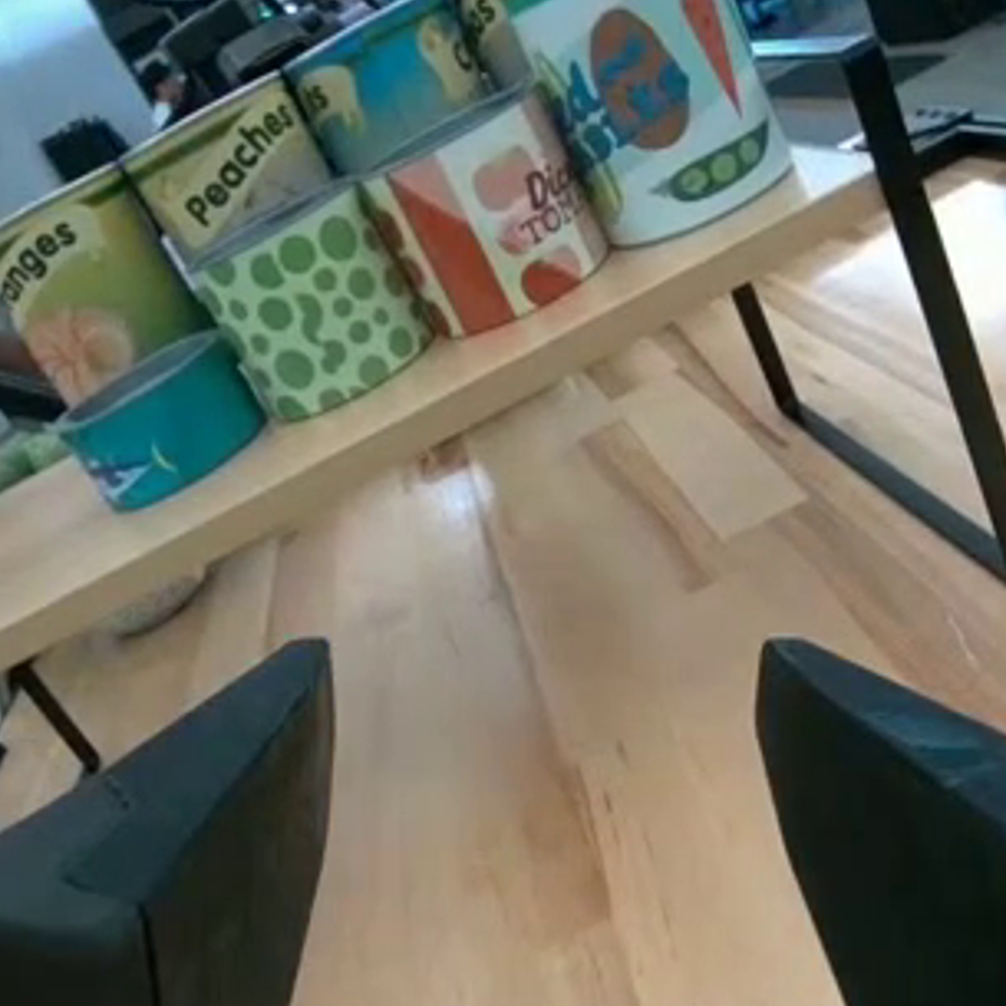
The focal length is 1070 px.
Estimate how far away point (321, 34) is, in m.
0.516
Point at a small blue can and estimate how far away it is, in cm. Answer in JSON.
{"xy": [390, 74], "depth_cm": 37.9}
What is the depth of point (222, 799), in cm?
7.1
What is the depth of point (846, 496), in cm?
43.6
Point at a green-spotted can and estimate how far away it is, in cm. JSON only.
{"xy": [305, 288], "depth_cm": 32.7}
